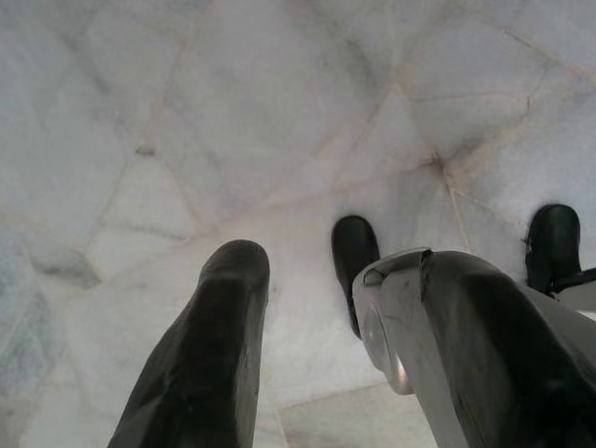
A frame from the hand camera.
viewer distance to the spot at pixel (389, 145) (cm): 62.2
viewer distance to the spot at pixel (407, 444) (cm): 65.8
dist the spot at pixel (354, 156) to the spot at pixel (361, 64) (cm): 14.3
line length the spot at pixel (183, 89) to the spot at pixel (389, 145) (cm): 34.5
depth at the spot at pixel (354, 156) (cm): 62.8
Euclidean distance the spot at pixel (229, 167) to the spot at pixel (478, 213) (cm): 40.4
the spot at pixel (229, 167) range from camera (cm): 64.9
